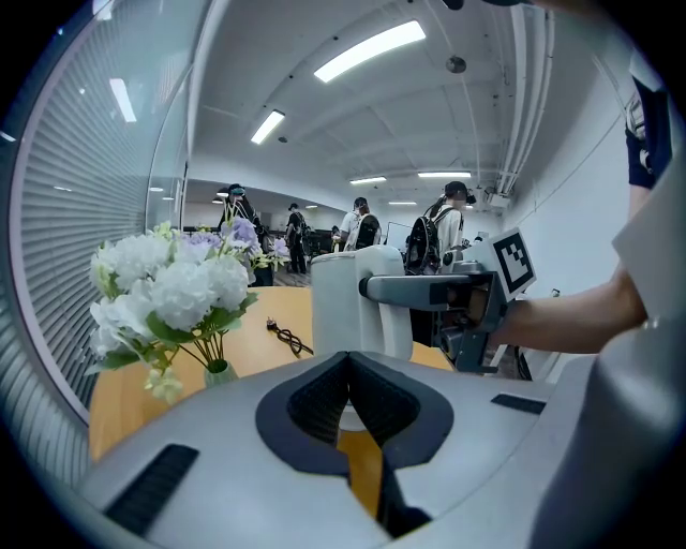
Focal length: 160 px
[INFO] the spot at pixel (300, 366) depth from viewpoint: 82 mm
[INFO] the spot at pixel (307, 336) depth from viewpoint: 420 mm
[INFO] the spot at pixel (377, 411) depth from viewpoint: 71 mm
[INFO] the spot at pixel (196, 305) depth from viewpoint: 69 mm
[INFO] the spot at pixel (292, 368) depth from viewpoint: 79 mm
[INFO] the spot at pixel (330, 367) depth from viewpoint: 82 mm
